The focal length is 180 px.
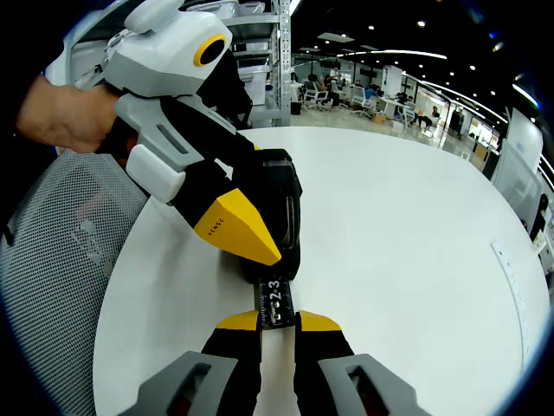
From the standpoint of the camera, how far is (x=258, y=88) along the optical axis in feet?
3.042

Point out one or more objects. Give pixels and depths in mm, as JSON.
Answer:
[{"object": "case", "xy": [274, 203], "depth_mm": 118}, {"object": "blade", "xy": [274, 301], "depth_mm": 116}]

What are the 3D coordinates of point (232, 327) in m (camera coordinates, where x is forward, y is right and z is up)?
(0.079, -0.024, -0.054)

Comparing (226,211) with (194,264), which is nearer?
(226,211)

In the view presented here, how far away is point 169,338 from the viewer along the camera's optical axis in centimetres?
10.9

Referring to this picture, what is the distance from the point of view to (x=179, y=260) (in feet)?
0.541

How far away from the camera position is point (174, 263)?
0.531ft

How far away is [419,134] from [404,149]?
4429 mm

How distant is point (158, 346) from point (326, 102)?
5.041 metres

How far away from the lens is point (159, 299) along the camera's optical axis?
133 millimetres

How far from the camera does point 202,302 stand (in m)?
0.136

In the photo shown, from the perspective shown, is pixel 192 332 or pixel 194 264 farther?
pixel 194 264

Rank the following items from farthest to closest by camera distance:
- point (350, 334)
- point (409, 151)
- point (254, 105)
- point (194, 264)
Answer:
point (254, 105)
point (409, 151)
point (194, 264)
point (350, 334)

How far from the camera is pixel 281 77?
0.736m

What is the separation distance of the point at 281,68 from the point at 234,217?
0.977 metres

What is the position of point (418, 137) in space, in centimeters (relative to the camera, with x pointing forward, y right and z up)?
(293.6, 313.0, 187.9)

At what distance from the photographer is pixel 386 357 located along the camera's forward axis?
0.313ft

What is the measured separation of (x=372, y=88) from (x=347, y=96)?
873 mm
